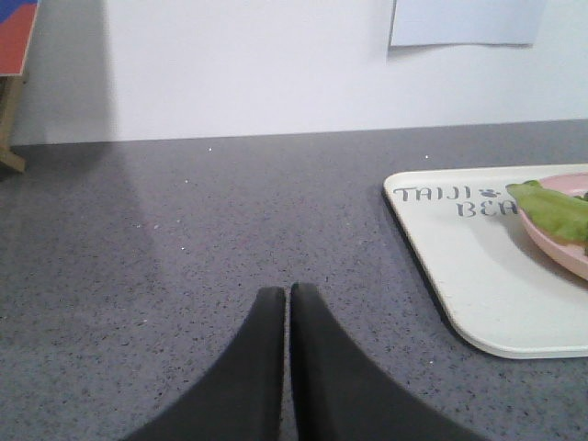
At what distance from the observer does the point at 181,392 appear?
10.27 inches

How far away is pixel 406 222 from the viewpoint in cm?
42.0

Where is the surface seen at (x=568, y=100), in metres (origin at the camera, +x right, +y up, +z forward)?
(0.424, 0.146, 0.673)

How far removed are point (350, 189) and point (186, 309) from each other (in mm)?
244

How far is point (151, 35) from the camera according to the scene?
604 mm

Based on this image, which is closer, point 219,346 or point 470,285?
point 219,346

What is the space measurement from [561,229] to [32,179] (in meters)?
0.554

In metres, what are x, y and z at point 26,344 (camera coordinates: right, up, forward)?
(-0.167, -0.095, 0.300)

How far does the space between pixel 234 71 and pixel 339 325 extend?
58.0 centimetres

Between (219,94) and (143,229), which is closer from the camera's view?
(143,229)

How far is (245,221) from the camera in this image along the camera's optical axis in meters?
0.441

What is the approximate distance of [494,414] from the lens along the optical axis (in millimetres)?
241

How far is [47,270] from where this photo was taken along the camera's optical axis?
0.376 meters

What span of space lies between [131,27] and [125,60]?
0.146ft

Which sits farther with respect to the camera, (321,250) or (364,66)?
(364,66)

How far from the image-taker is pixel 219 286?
349mm

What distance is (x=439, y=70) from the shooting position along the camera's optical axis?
2.107 feet

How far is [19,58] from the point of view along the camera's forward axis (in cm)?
38.4

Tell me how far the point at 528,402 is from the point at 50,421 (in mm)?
259

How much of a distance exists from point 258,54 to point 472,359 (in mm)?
477

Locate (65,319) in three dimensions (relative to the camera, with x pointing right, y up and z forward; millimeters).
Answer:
(-151, -84, 321)

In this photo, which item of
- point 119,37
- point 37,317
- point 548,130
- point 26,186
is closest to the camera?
point 37,317

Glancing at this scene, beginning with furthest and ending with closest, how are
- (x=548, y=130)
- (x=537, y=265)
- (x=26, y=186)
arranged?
(x=548, y=130)
(x=26, y=186)
(x=537, y=265)
